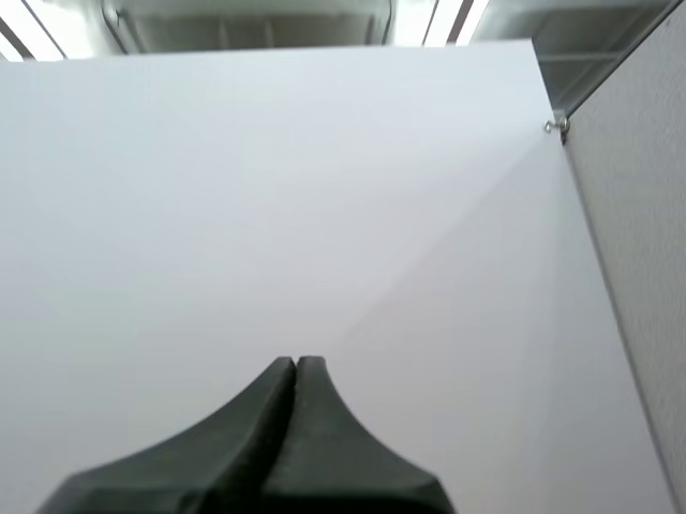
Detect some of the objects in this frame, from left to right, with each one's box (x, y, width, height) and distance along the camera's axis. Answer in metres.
1. white panel: [0, 43, 672, 471]; 0.515 m
2. metal hook: [543, 115, 26, 20]; 0.593 m

